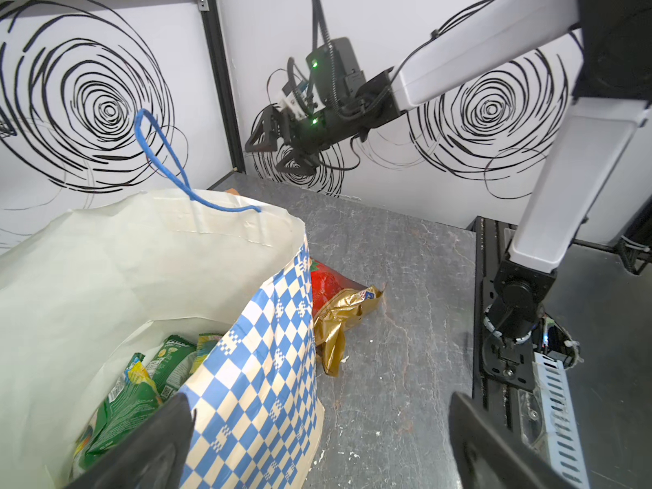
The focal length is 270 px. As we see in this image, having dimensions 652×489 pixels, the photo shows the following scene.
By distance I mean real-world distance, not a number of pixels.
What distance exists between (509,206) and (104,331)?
2.652ft

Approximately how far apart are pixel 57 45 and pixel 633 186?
1.070 metres

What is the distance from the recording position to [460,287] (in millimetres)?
542

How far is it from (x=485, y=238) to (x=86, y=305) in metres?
0.733

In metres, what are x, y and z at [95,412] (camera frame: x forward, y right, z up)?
(0.332, -0.289, -0.196)

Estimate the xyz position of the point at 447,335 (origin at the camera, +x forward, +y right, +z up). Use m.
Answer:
(0.466, 0.206, -0.145)

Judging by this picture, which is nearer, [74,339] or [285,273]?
[285,273]

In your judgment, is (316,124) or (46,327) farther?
(316,124)

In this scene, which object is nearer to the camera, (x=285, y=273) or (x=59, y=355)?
(x=285, y=273)

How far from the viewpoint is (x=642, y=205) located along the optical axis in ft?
1.841

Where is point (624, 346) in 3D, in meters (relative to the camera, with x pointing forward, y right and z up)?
(0.455, 0.491, -0.158)

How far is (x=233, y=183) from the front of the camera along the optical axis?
0.804 m

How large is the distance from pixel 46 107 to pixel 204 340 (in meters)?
0.455

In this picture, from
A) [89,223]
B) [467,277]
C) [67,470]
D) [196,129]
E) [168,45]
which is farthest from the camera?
[196,129]

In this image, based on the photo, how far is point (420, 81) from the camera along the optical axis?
1.193 feet

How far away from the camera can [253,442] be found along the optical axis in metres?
0.185

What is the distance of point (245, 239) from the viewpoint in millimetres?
311

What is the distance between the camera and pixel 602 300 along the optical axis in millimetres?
521

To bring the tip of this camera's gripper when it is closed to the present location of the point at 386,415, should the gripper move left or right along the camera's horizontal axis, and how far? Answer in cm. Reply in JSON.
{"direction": "right", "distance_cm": 8.6}

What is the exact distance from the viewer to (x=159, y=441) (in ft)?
0.243

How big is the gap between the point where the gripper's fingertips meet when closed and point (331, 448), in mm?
319

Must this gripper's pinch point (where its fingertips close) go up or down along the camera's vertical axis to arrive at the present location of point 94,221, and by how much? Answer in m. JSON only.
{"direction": "up", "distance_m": 0.074}

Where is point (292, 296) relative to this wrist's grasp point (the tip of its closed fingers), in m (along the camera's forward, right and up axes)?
(0.126, -0.025, 0.013)

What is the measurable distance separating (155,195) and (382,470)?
15.69 inches

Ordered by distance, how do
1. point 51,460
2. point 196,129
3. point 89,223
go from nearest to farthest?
point 89,223 < point 51,460 < point 196,129

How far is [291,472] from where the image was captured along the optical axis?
0.247 m

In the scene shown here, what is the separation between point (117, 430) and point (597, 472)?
0.554 m
